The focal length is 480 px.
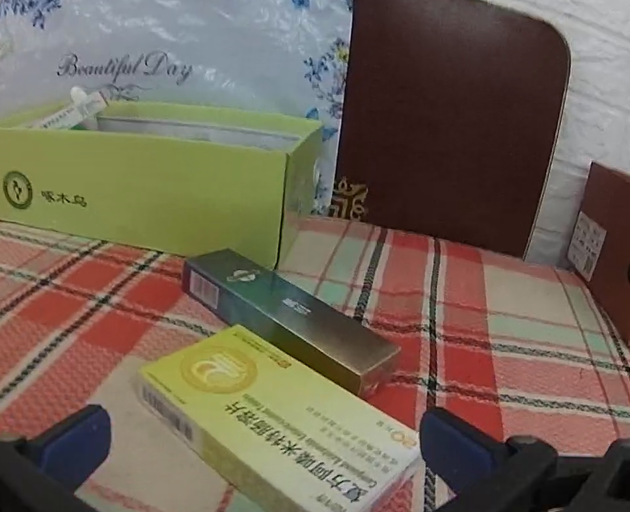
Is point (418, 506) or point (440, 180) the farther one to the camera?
point (440, 180)

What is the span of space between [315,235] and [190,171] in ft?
0.438

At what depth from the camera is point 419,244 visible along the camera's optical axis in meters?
0.430

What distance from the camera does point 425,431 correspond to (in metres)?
0.127

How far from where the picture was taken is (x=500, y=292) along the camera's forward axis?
0.367 meters

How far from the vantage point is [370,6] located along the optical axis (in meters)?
0.412

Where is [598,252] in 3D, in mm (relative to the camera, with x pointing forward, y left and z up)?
(391, -262, 7)

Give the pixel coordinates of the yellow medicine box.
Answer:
[280,423]

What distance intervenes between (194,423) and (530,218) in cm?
39.4

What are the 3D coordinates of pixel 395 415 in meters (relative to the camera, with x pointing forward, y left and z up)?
(0.233, -0.042, -0.080)

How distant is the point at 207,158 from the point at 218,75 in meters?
0.184

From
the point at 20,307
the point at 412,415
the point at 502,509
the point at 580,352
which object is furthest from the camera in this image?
the point at 580,352

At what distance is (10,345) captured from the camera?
226mm

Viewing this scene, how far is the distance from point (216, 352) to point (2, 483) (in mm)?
166

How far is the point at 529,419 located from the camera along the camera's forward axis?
0.786 feet

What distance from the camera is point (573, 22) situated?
397mm

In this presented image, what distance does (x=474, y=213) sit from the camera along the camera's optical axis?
463mm

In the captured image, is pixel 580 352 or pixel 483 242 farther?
pixel 483 242
